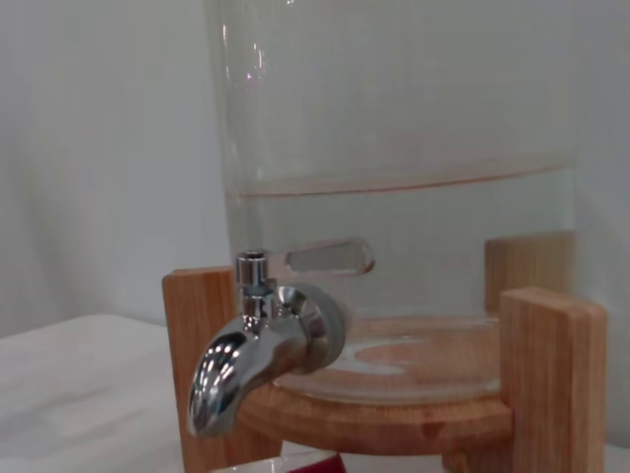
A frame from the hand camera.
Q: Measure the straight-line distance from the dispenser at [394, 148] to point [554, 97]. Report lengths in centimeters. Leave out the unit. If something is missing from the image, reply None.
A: 17.9
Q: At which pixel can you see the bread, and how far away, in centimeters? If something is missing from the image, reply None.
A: None
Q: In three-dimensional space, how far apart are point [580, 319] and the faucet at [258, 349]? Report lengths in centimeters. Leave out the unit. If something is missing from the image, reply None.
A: 9.9
